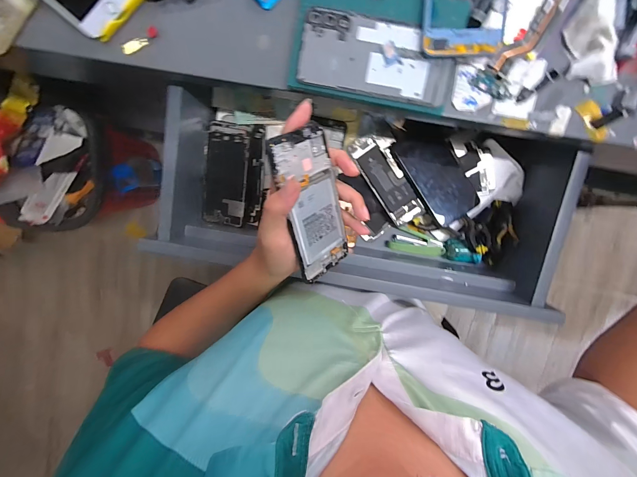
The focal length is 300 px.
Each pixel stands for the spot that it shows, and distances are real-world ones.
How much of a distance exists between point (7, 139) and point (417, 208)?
88.3cm

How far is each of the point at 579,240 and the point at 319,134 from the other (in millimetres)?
1187

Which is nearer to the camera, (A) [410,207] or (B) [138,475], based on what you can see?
(B) [138,475]

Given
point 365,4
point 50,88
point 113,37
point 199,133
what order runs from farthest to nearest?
point 50,88 → point 199,133 → point 113,37 → point 365,4

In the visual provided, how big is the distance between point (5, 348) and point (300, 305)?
5.186ft

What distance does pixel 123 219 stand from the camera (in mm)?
1060

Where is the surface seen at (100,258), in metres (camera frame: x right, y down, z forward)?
(-0.816, 0.074, 1.111)

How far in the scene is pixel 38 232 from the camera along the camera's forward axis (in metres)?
1.053

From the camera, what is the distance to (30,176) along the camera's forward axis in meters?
0.691

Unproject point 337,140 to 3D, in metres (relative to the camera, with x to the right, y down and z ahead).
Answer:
(0.030, -0.153, 0.459)

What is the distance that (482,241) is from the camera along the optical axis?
18.29 inches

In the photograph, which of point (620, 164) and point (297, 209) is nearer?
point (297, 209)

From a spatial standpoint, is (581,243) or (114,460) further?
(581,243)

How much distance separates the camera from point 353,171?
309mm

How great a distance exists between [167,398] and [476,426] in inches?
8.75

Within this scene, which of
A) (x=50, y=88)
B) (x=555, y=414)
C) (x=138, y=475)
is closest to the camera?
(x=138, y=475)

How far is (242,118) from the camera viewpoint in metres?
0.453

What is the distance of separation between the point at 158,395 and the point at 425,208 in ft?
1.383

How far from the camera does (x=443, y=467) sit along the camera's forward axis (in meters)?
0.193

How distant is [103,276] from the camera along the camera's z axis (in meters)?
1.132

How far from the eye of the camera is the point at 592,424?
0.299m

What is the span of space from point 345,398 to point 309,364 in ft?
0.156

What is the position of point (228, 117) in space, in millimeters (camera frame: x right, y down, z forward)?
(-144, -195, 475)
